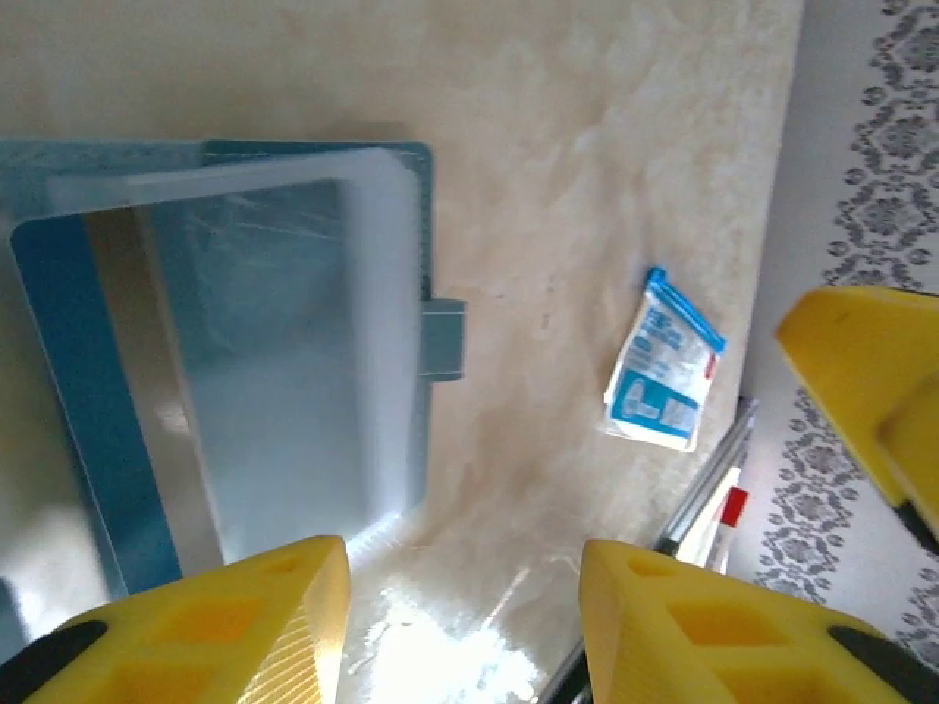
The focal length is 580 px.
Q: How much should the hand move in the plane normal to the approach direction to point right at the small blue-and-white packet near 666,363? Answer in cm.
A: right by 11.3 cm, down by 7.2 cm
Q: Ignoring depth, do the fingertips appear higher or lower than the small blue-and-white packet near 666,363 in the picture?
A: lower
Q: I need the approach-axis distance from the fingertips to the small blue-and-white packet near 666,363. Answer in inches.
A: 8.6 in
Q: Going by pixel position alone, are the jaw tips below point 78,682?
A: no
